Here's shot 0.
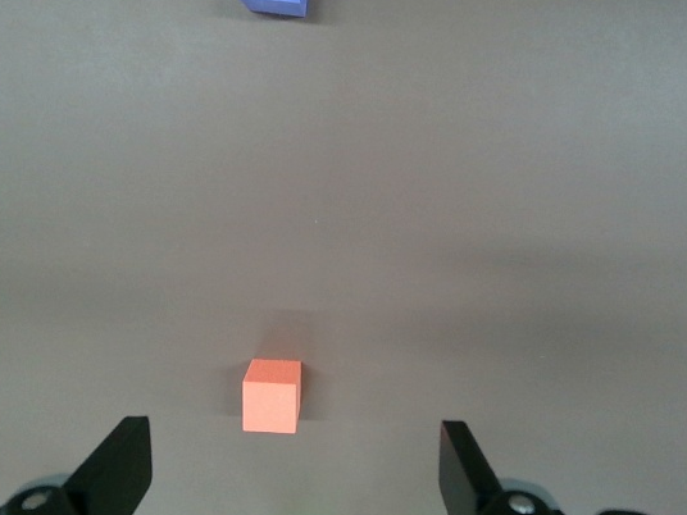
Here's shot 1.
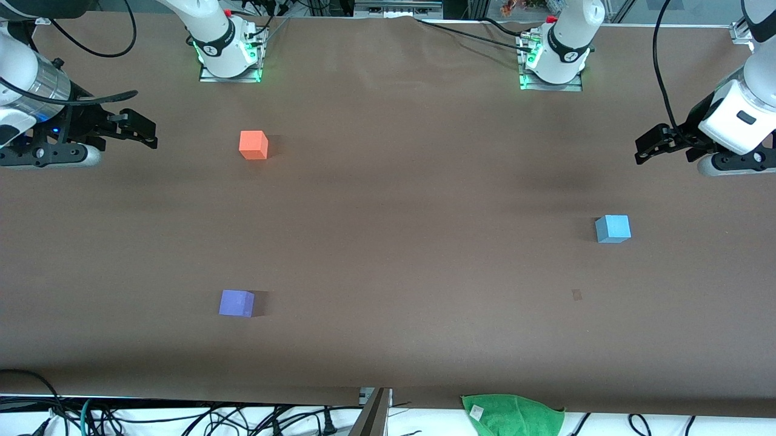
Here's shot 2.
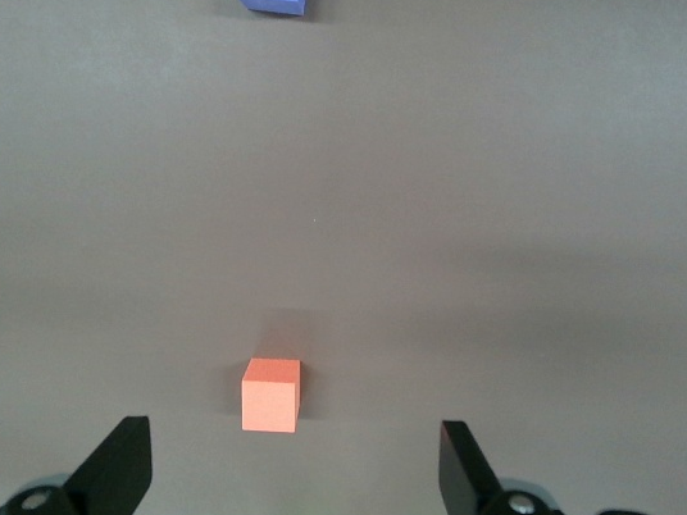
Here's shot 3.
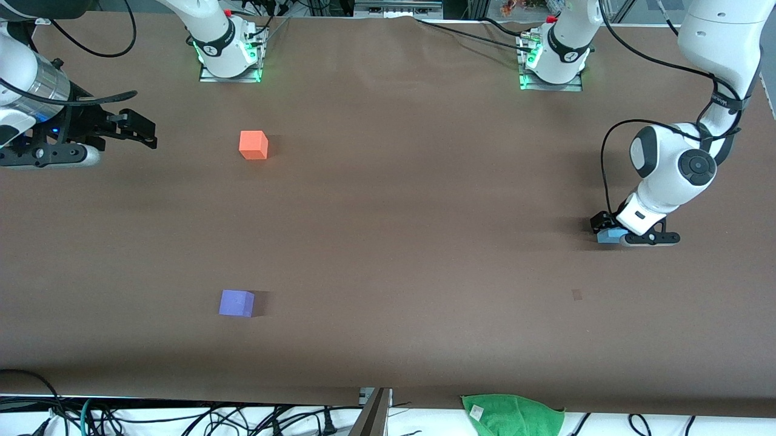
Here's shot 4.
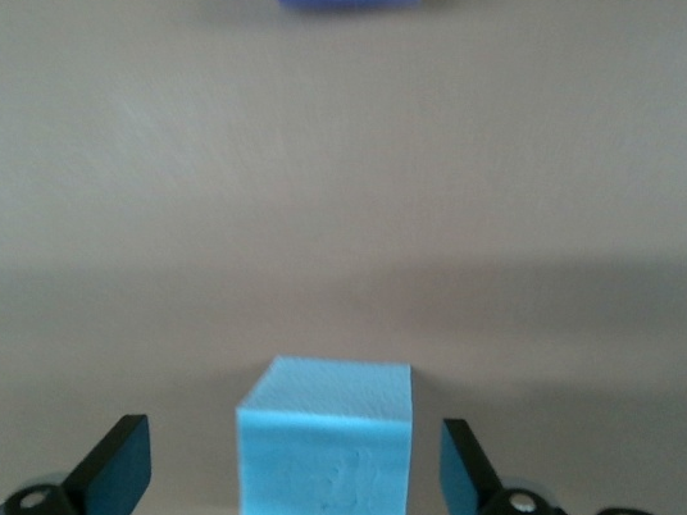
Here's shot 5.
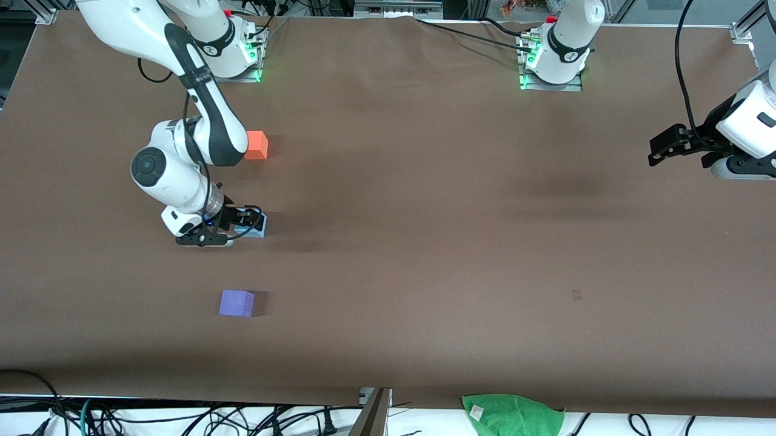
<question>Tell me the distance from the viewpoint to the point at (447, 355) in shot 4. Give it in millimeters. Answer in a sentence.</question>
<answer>From the lens, the point at (447, 355) in shot 4 is about 220 mm away.</answer>
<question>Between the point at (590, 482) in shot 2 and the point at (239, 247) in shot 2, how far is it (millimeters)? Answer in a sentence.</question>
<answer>The vector from the point at (239, 247) in shot 2 to the point at (590, 482) in shot 2 has a length of 548 mm.</answer>
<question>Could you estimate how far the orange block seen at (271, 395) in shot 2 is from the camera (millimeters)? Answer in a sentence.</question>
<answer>The camera sees the orange block seen at (271, 395) in shot 2 at a depth of 562 mm.</answer>
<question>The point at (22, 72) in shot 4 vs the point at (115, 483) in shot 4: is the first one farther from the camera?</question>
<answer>yes</answer>
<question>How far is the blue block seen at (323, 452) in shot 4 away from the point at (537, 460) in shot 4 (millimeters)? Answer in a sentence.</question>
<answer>Measured point to point, the blue block seen at (323, 452) in shot 4 and the point at (537, 460) in shot 4 are 109 mm apart.</answer>
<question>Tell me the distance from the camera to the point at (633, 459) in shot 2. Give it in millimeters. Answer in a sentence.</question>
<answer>The camera is separated from the point at (633, 459) in shot 2 by 649 mm.</answer>
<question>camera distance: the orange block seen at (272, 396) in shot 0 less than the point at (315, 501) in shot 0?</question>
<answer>yes</answer>
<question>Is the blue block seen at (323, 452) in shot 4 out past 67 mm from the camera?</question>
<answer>yes</answer>
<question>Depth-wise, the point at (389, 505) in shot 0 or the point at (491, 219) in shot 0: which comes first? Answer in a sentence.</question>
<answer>Of the point at (389, 505) in shot 0 and the point at (491, 219) in shot 0, the camera is closer to the point at (491, 219) in shot 0.</answer>
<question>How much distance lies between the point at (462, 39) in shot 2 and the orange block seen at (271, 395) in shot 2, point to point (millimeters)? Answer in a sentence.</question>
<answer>The actual distance between the point at (462, 39) in shot 2 and the orange block seen at (271, 395) in shot 2 is close to 437 mm.</answer>
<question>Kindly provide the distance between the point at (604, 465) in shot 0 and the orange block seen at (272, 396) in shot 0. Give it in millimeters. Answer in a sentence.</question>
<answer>The point at (604, 465) in shot 0 and the orange block seen at (272, 396) in shot 0 are 444 mm apart.</answer>
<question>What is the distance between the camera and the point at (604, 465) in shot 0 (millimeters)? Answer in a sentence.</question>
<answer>The distance from the camera to the point at (604, 465) in shot 0 is 651 mm.</answer>
